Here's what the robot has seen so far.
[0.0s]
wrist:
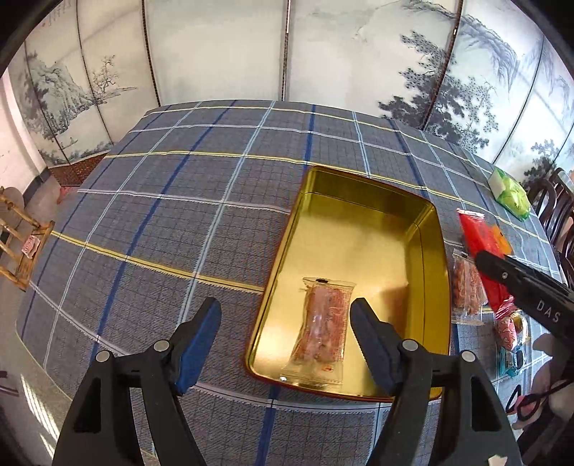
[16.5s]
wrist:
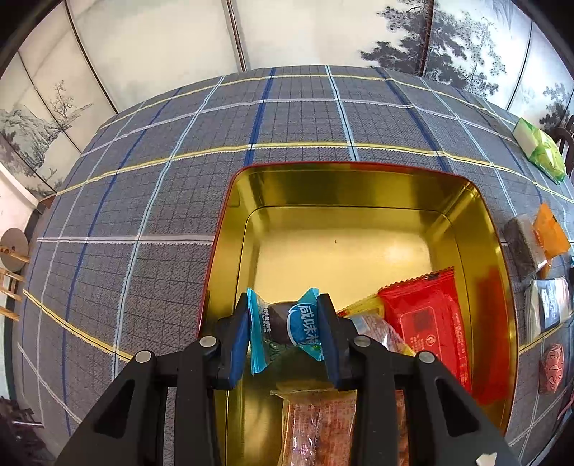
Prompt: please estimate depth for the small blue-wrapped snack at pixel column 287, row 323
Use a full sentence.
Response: The distance from the camera to the small blue-wrapped snack at pixel column 287, row 323 comes out to 10.5 centimeters.

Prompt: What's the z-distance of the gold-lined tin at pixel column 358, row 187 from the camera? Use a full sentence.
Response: Measured from the camera, the gold-lined tin at pixel column 358, row 187 is 14.5 centimeters away.

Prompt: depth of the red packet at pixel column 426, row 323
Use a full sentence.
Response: Measured from the camera, the red packet at pixel column 426, row 323 is 11.1 centimeters away.

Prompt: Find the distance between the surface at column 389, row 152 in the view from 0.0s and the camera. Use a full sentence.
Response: The surface at column 389, row 152 in the view from 0.0s has a depth from the camera of 38.5 centimeters.

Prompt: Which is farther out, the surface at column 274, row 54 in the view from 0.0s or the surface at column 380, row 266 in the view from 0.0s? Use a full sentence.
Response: Of the surface at column 274, row 54 in the view from 0.0s and the surface at column 380, row 266 in the view from 0.0s, the more remote from the camera is the surface at column 274, row 54 in the view from 0.0s.

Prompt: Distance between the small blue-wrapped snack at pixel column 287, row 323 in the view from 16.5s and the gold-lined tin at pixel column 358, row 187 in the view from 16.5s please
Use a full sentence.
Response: Measured in 3D, the distance from the small blue-wrapped snack at pixel column 287, row 323 in the view from 16.5s to the gold-lined tin at pixel column 358, row 187 in the view from 16.5s is 10.2 centimeters.

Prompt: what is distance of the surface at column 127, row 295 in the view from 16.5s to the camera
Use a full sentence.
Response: The distance from the camera to the surface at column 127, row 295 in the view from 16.5s is 15.5 centimeters.

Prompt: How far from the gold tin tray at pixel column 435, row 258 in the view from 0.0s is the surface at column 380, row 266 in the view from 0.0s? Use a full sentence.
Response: The segment joining the surface at column 380, row 266 in the view from 0.0s and the gold tin tray at pixel column 435, row 258 in the view from 0.0s has a length of 7.0 centimeters.

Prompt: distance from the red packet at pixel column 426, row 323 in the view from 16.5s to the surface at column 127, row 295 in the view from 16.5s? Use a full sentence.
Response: The real-world distance between the red packet at pixel column 426, row 323 in the view from 16.5s and the surface at column 127, row 295 in the view from 16.5s is approximately 23.2 centimeters.

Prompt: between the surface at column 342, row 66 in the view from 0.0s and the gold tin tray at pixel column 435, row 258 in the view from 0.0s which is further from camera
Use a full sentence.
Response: Comparing the gold tin tray at pixel column 435, row 258 in the view from 0.0s and the surface at column 342, row 66 in the view from 0.0s, the more distant object is the surface at column 342, row 66 in the view from 0.0s.

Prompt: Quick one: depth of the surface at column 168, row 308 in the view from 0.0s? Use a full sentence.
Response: The surface at column 168, row 308 in the view from 0.0s appears at a camera distance of 20.2 centimeters.

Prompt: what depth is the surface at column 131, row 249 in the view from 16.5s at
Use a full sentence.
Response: The depth of the surface at column 131, row 249 in the view from 16.5s is 17.6 centimeters.

